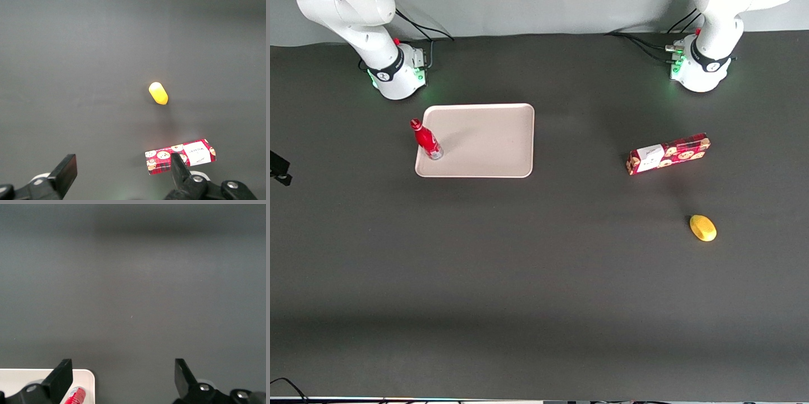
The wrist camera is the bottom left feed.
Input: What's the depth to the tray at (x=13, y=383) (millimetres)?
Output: 573
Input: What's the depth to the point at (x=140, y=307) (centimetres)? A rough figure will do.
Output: 57
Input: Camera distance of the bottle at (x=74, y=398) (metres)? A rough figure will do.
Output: 0.52
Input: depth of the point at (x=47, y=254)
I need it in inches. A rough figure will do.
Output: 21
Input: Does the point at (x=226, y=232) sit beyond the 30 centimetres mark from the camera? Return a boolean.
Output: true
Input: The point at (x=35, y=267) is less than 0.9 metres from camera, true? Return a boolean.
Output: true
